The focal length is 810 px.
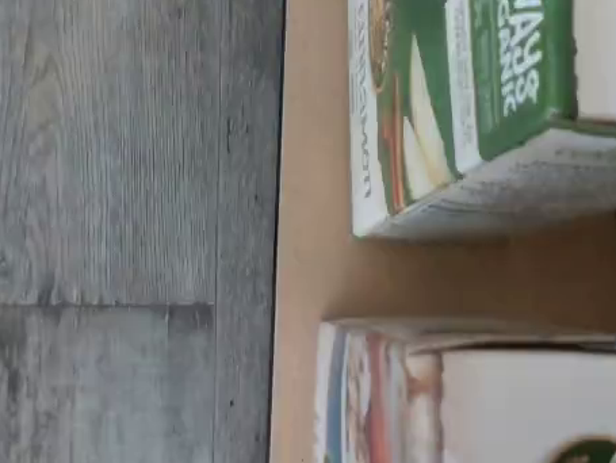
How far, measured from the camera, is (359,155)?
0.290 metres

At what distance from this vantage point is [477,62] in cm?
15.7

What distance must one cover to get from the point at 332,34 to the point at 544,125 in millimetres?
216

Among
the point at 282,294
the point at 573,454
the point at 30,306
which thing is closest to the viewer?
the point at 573,454

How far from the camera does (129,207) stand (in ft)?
1.313

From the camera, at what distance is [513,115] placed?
13.8cm

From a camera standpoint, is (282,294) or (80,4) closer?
(282,294)

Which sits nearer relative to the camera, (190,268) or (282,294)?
(282,294)

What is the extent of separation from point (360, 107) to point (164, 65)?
0.160 m

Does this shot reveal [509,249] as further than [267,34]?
No

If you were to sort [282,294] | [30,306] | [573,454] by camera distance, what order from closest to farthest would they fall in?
[573,454], [282,294], [30,306]

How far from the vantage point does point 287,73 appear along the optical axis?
0.332 metres

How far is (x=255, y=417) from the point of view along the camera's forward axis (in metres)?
0.393

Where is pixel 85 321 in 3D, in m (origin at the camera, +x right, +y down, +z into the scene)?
(-0.106, 0.043, 0.392)

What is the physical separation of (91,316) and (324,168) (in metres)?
0.144

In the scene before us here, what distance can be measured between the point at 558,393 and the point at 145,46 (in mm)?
331

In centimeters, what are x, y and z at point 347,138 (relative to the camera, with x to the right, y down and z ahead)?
(1.6, -3.7, 33.0)

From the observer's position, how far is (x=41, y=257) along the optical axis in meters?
0.394

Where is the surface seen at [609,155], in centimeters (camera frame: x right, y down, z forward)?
(5.3, -1.3, 14.2)

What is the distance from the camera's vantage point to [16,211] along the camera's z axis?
1.300ft

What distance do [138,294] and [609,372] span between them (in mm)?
300

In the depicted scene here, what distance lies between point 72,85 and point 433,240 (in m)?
0.200

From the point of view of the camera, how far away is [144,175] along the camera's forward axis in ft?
1.321
